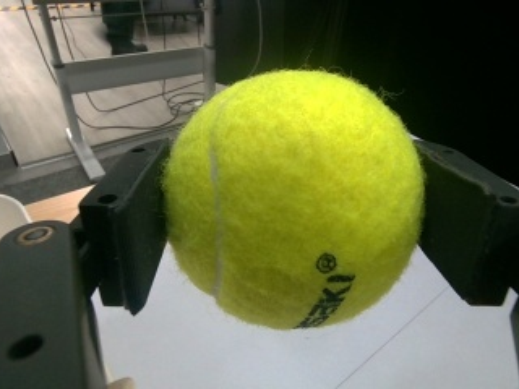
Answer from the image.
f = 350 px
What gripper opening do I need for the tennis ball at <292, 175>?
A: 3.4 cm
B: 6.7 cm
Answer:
B: 6.7 cm
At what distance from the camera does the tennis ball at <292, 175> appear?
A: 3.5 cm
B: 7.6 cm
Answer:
B: 7.6 cm
